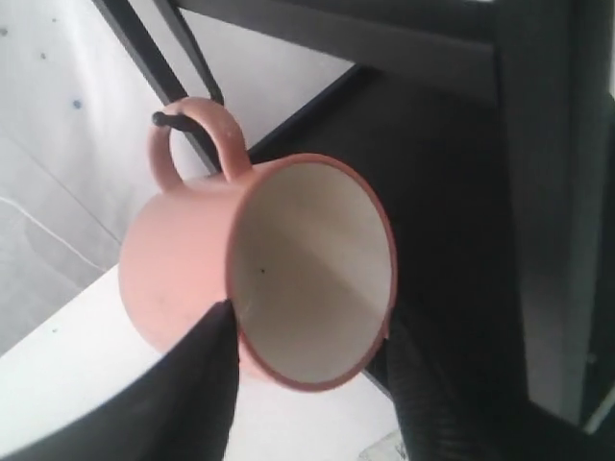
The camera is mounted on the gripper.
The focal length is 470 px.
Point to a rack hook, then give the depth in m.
x=161, y=120, 0.167 metres
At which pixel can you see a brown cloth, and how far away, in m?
Not visible.
